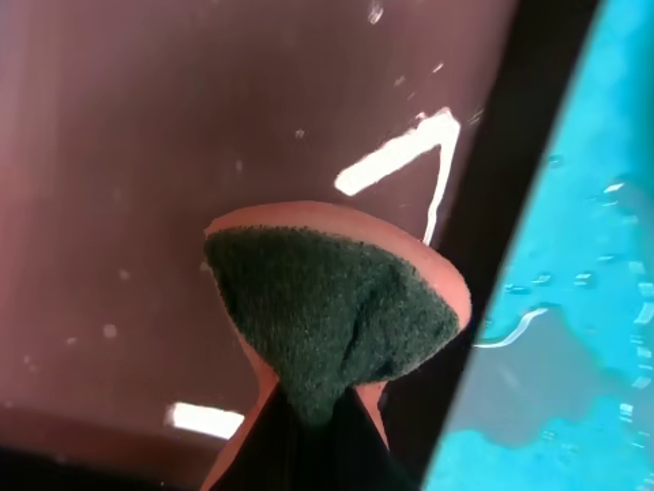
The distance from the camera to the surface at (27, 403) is 16.8 cm.
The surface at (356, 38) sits 15.1 cm from the camera.
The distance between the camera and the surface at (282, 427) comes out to 7.4 cm.
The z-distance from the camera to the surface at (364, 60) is 15.3 cm.
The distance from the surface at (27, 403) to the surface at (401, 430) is 14.5 cm.
